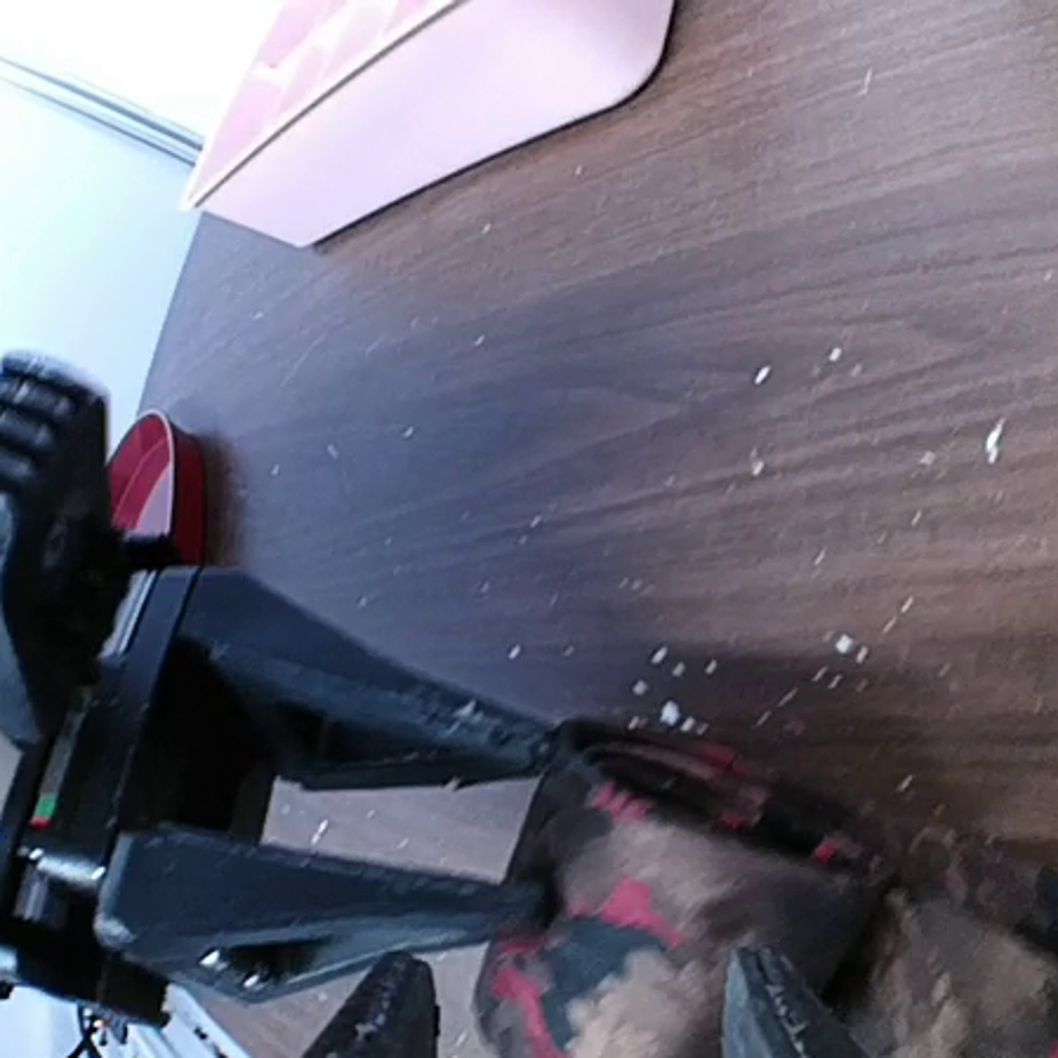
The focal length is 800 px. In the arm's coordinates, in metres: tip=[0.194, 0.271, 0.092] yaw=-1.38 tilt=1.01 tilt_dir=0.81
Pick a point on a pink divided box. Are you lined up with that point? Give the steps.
Pink divided box: pixel (368, 100)
Spot straight below the gripper: (727, 954)
Error right in the image ≈ -0.120 m
Error up in the image ≈ 0.293 m
Image right, in the arm's axes = (cos(yaw), sin(yaw)) = (cos(-1.38), sin(-1.38)) = (0.190, -0.982)
Image up, in the arm's axes = (-sin(yaw), cos(yaw)) = (0.982, 0.190)
Move = error right × image right + error up × image up = -0.120 × (0.190, -0.982) + 0.293 × (0.982, 0.190) = (0.265, 0.174) m
New position = tip + move = (0.194, 0.271) + (0.265, 0.174) = (0.459, 0.445) m
Length of the move = √(0.265² + 0.174²) = 0.317 m
Lined up (within 0.02 m)? 0.317 ≥ 0.02, so no
